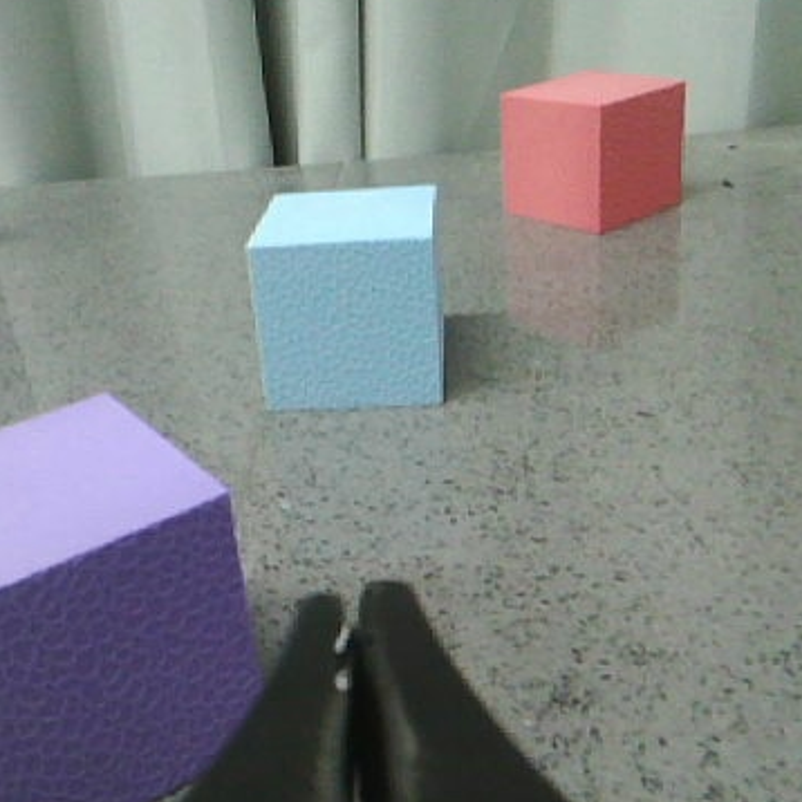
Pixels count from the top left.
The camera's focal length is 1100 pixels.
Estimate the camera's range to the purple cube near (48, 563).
19.2 centimeters
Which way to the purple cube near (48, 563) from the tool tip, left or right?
left
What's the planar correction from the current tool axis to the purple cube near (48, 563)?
5.5 centimeters to the left / 2.8 centimeters down
